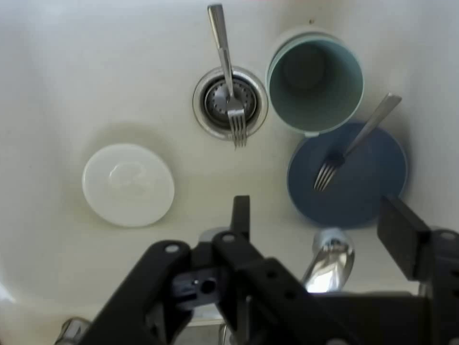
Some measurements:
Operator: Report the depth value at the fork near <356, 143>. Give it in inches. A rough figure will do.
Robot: I'd estimate 19 inches.
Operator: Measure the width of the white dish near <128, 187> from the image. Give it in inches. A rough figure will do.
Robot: About 5 inches across.
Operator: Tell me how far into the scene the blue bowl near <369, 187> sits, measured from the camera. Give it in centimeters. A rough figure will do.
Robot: The camera is 52 centimeters from the blue bowl near <369, 187>.
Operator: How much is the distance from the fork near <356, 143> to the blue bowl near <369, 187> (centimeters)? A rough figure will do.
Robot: About 8 centimeters apart.
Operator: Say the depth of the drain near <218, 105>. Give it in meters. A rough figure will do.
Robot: Estimated at 0.53 meters.
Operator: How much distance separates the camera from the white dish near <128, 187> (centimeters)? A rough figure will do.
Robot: I'd estimate 54 centimeters.
